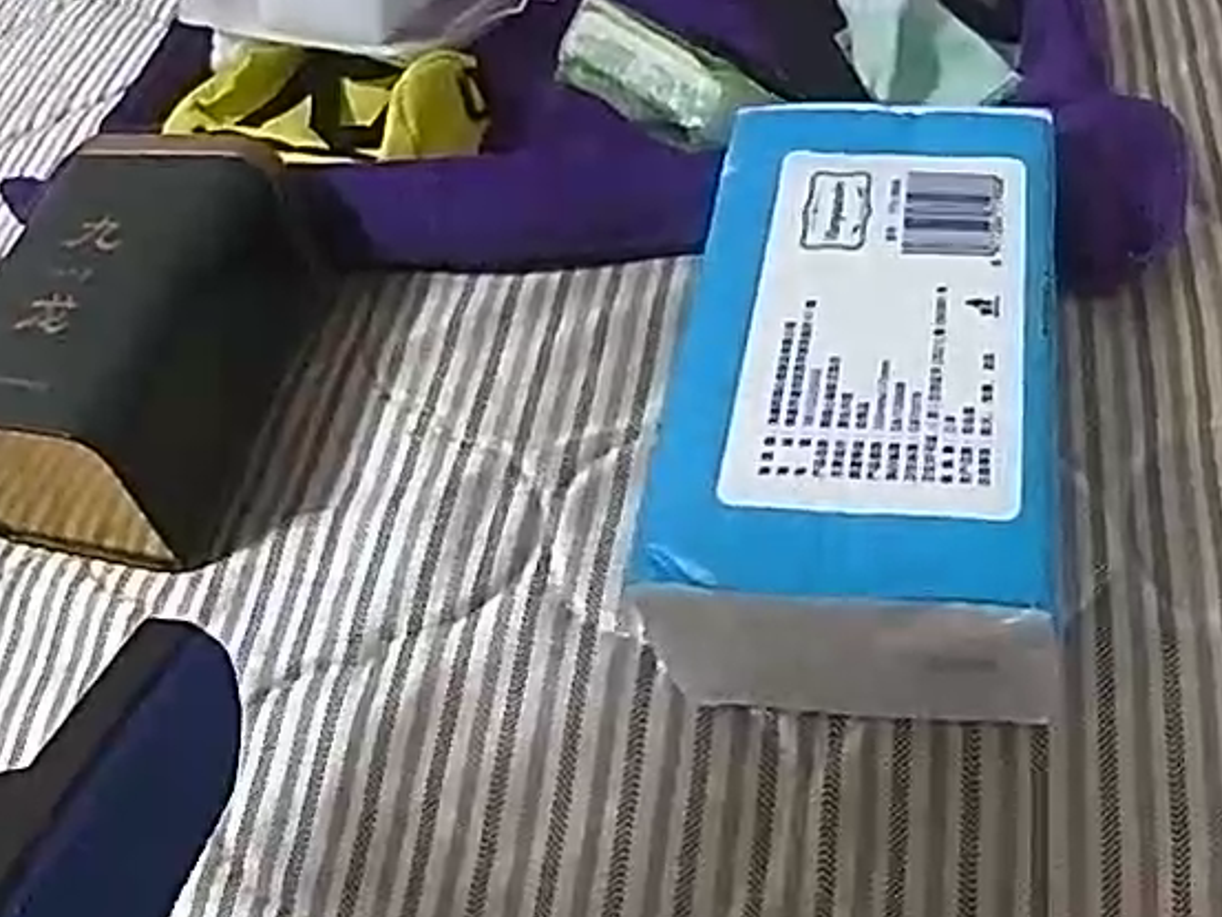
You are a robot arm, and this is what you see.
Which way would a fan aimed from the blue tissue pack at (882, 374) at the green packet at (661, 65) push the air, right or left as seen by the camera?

Left.

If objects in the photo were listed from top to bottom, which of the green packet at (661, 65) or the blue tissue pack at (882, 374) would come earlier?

The green packet.

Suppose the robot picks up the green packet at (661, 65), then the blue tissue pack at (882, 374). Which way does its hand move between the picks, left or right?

Right.

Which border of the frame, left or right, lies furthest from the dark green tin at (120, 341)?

Right.

